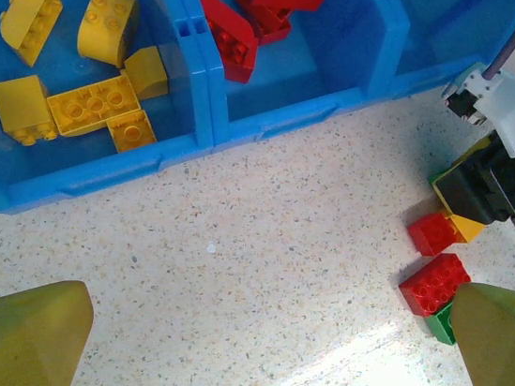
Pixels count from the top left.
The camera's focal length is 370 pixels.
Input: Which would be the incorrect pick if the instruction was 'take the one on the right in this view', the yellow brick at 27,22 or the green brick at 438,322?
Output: the yellow brick
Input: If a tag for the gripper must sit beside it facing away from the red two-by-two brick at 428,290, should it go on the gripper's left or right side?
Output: left
